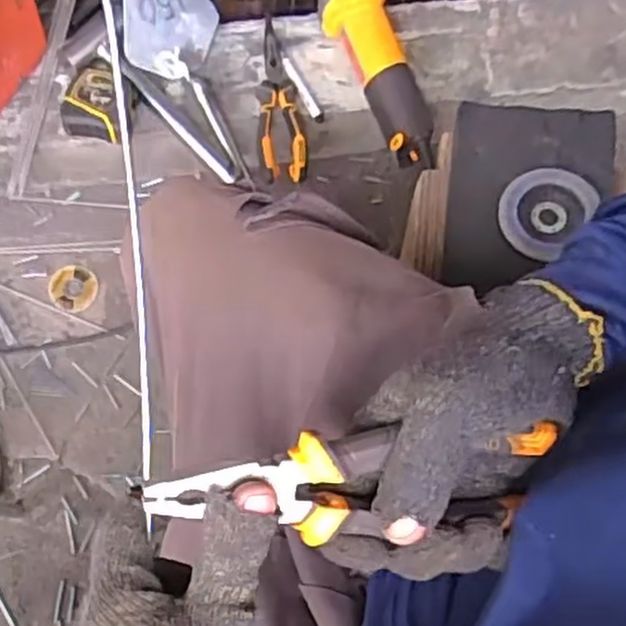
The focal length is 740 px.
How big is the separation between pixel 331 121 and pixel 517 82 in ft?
0.779

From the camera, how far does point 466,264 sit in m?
0.692

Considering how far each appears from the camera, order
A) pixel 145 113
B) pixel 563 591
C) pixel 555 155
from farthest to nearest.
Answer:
pixel 145 113 → pixel 555 155 → pixel 563 591

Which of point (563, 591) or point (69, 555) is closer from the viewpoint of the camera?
point (563, 591)

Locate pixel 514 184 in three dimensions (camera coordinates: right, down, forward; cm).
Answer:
(16.8, -10.6, 69.2)

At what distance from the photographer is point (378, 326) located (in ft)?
1.707

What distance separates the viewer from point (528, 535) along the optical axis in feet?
1.122

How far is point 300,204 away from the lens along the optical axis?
61.9 cm

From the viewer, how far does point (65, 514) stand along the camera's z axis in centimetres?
82.4

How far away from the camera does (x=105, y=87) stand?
0.862 meters

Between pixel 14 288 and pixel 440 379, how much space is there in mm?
738

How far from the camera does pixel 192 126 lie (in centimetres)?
91.7

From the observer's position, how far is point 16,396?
2.847 ft

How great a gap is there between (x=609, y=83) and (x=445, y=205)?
436 millimetres

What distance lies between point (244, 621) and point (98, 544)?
0.074m

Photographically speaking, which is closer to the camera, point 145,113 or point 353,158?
point 145,113

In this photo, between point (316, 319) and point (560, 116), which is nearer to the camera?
point (316, 319)

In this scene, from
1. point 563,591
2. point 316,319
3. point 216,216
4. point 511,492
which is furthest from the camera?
point 216,216

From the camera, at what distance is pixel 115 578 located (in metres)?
0.293

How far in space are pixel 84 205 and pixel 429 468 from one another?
2.505 ft

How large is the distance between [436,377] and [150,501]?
135 millimetres

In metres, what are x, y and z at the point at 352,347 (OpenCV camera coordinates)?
(0.026, 0.025, 0.516)

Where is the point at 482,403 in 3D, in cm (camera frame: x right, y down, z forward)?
(7.0, 4.0, 32.4)
